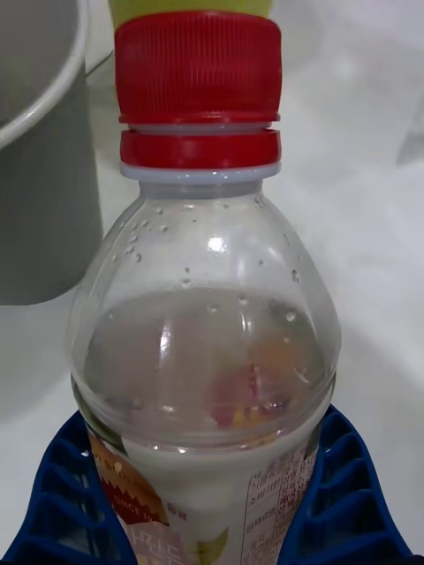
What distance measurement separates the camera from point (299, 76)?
50.3cm

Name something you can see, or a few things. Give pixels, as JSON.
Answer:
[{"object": "bottle", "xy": [206, 300]}, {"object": "gray bin", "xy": [41, 149]}]

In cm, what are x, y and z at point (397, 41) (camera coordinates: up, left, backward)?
(39.5, -30.5, -56.1)

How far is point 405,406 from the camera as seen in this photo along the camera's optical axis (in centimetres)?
36.6

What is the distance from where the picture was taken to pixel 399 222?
446 millimetres

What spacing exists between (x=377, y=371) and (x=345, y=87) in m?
0.409

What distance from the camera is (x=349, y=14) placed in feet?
1.853

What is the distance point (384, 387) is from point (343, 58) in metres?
0.486

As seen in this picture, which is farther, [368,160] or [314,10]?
[314,10]

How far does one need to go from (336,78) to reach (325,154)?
14.8 centimetres

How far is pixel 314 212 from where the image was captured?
1.411 feet

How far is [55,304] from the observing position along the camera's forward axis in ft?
1.148

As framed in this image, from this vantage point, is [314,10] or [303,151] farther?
[314,10]

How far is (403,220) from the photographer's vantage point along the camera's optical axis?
447mm

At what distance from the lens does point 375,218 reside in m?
0.441

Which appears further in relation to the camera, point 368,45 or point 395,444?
point 368,45

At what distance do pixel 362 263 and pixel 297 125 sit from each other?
21.0 centimetres

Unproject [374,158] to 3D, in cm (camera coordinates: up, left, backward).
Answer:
(17.3, -22.6, -47.4)
